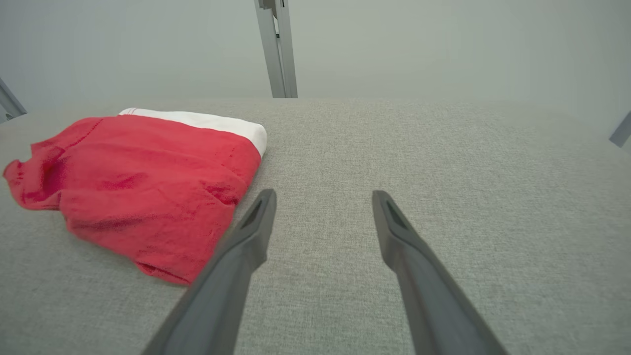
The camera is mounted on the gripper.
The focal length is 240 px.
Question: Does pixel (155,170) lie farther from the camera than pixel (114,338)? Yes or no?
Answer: Yes.

